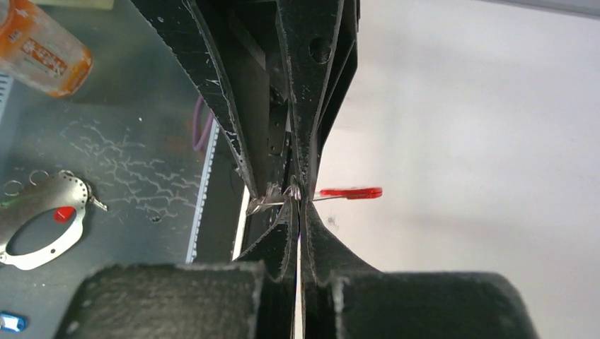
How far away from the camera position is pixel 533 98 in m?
0.533

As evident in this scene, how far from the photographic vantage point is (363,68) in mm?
529

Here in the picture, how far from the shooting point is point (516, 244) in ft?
1.621

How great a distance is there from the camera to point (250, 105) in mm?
137

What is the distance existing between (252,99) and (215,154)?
0.368m

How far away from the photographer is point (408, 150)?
1.676 ft

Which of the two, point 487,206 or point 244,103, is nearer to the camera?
point 244,103

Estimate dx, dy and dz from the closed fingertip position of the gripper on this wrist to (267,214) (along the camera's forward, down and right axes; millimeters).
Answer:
(332, 54, -53)

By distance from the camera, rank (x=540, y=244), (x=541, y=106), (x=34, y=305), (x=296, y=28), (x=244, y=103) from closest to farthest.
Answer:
(x=296, y=28) < (x=244, y=103) < (x=34, y=305) < (x=540, y=244) < (x=541, y=106)

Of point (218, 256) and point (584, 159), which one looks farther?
point (584, 159)

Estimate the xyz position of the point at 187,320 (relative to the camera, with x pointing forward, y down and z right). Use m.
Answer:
(0.029, 0.015, -0.011)

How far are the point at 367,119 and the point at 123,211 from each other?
0.418 meters

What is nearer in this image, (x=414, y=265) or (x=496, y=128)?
(x=414, y=265)

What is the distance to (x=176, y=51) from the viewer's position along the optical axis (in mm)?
108

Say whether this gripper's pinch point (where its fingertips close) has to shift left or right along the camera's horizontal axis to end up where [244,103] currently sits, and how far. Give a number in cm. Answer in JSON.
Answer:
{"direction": "left", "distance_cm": 2.3}

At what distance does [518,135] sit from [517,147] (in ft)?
0.072

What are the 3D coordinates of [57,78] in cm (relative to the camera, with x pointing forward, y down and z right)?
(44.4, -13.5, -36.1)

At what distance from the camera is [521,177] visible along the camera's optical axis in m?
0.511

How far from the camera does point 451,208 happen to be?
1.635 feet

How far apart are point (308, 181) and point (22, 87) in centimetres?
59.4

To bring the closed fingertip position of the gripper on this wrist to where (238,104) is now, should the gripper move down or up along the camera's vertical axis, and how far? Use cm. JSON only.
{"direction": "up", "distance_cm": 4.4}

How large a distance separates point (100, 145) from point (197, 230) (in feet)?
0.686

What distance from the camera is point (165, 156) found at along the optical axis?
0.485 metres

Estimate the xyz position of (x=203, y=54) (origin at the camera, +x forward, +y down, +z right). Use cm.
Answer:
(10.7, -4.1, -3.5)

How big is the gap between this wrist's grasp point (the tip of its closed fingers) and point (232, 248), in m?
0.354

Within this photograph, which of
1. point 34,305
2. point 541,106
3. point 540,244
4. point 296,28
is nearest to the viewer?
point 296,28

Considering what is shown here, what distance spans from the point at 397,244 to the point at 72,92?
0.575 m
